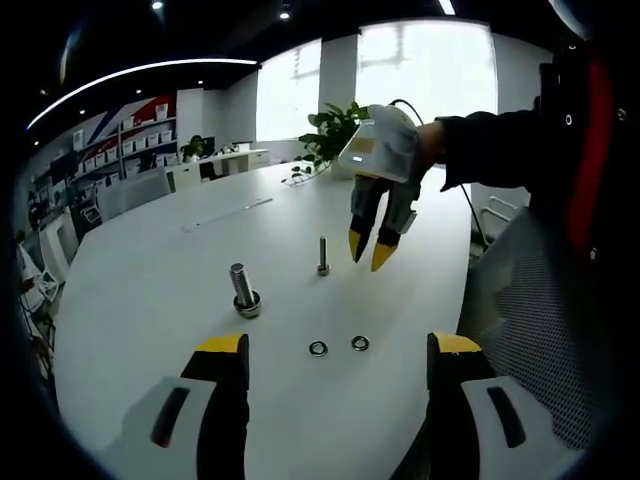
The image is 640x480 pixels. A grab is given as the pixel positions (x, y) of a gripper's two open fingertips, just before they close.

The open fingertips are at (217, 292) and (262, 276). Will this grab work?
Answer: Yes

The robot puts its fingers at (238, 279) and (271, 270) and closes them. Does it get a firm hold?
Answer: No

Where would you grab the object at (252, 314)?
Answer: [[225, 294], [261, 285]]

